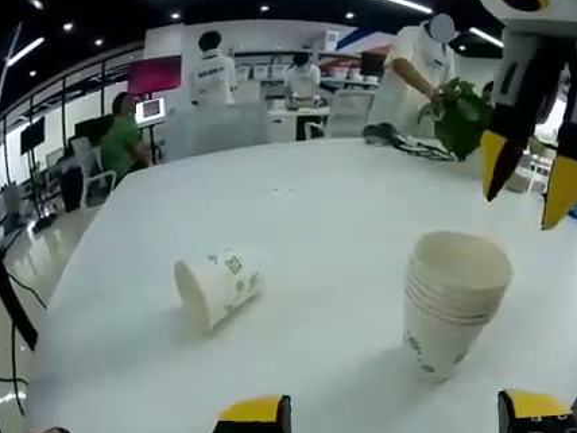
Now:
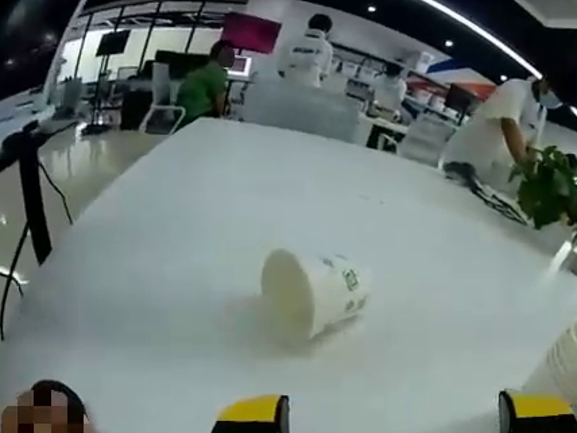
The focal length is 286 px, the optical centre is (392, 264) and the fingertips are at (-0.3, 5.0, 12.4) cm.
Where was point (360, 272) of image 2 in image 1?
[247, 256]
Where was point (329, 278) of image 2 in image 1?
[213, 270]
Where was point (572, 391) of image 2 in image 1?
[443, 312]
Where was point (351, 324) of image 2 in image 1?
[253, 302]
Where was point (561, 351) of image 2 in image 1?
[414, 280]
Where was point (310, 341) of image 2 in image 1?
[216, 327]
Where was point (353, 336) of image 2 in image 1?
[256, 312]
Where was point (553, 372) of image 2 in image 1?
[417, 303]
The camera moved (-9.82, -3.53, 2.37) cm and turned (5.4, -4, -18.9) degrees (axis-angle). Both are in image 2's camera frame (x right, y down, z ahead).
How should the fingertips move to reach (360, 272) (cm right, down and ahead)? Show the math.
In image 1: (247, 256)
Lens distortion: too large to triangulate
Depth by eye ≈ 25.3 cm
Right of the camera = (x - centre x) * depth / focal length = (360 - 392) * 25.3 / 286 = -2.8 cm
Down from the camera = (y - centre y) * depth / focal length = (272 - 264) * 25.3 / 286 = 0.7 cm
Offset = (right, down, depth) - fingertips = (-2.8, 0.7, 25.3) - (-0.3, 5.0, 12.4) = (-2.5, -4.3, 12.9) cm
If I closed now, would that point be between the fingertips? no
